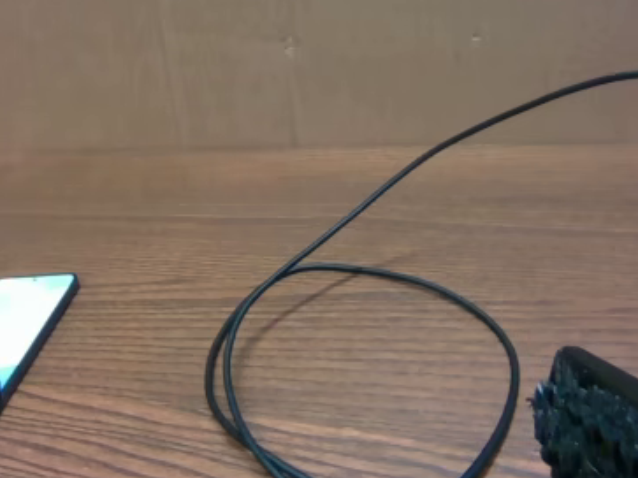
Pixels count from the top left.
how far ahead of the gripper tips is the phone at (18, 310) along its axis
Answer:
10.8 inches
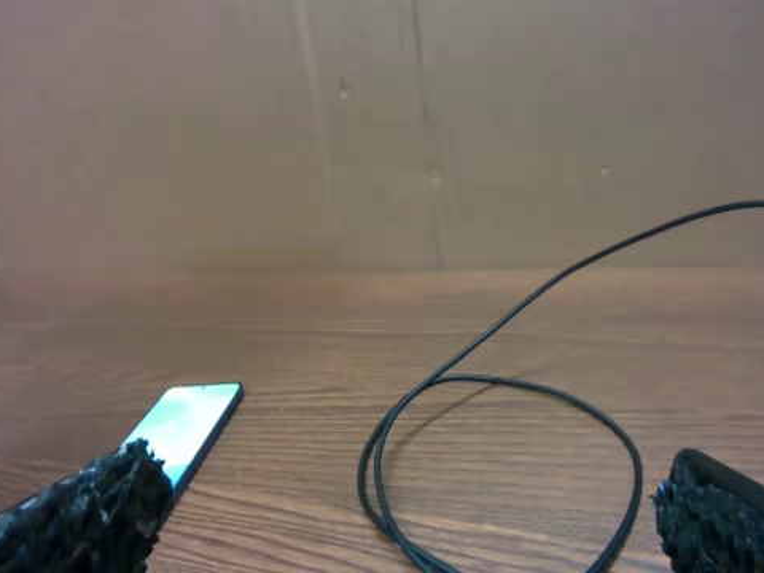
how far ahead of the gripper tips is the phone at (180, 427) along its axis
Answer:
10.2 inches
